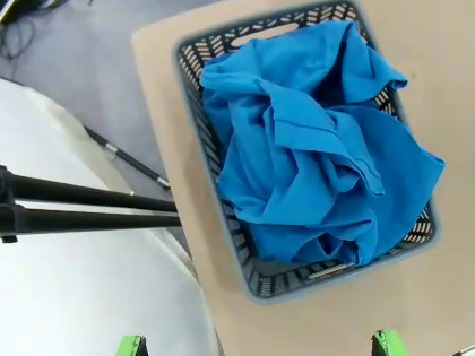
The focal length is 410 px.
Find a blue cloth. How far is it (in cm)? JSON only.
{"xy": [326, 176], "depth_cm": 38.4}
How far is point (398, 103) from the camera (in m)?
0.417
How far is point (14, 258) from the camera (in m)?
0.613
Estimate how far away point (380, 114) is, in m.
0.425
